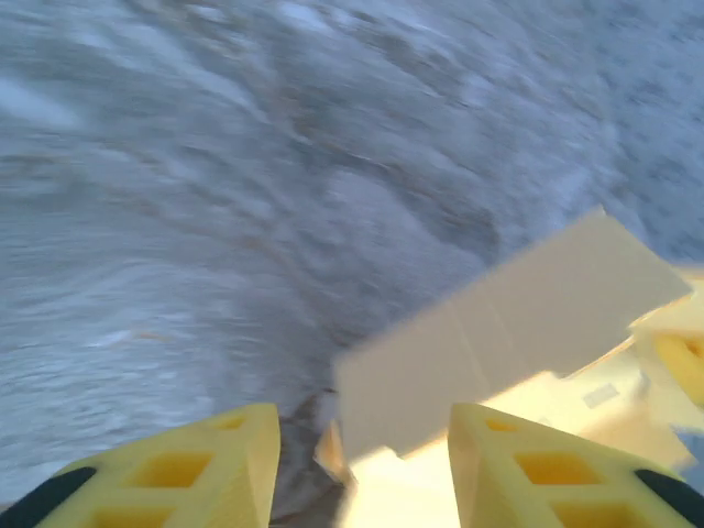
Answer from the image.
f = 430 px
Q1. Which sits further from the lens, point (196, 166) or point (56, 435)?
A1. point (196, 166)

Q2. Point (378, 334) — depth? In cm, please.
A2. about 24 cm

Q3. What's the length of the vector from point (90, 37) to point (387, 223)? In cm, please.
A3. about 17 cm

Q4. For this image, determine the depth of point (90, 37). In cm, please.
A4. about 17 cm

